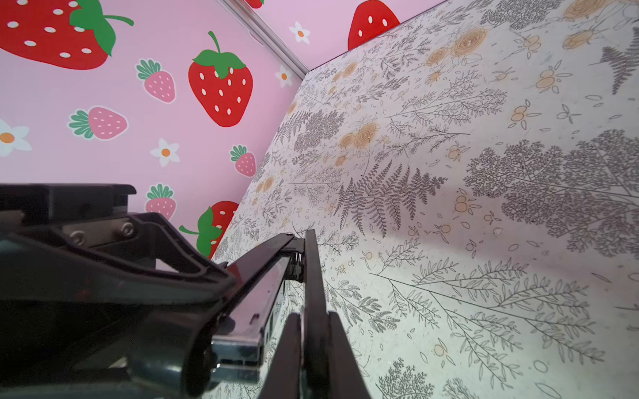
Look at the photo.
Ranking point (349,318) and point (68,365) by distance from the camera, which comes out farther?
Point (349,318).
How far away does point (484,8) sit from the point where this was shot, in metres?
0.322 meters.
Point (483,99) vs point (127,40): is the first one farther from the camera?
No.
